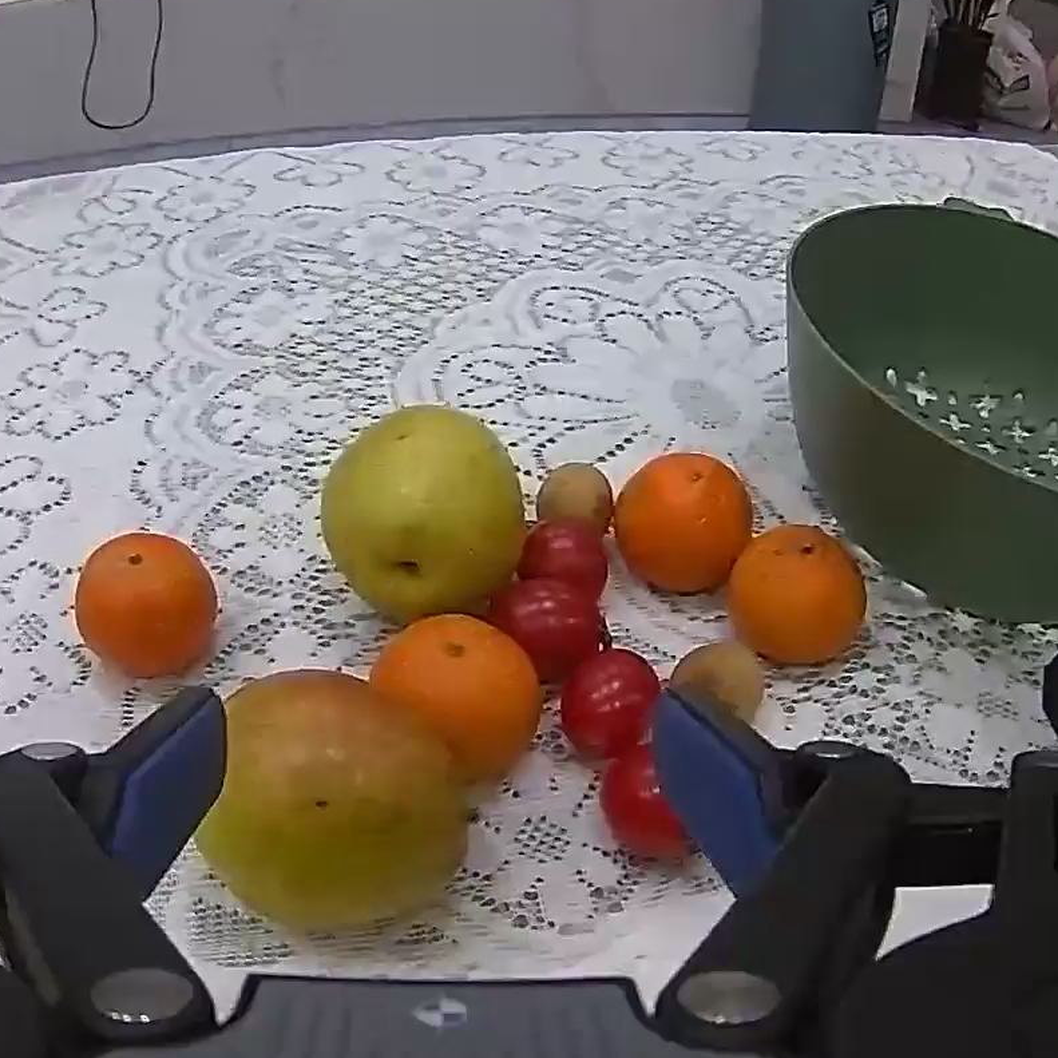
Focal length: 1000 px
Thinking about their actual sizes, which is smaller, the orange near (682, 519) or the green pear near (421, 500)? orange
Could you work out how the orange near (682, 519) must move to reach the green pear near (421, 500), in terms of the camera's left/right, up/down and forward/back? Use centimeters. left by 8.1, then up by 0.7, then back by 2.7
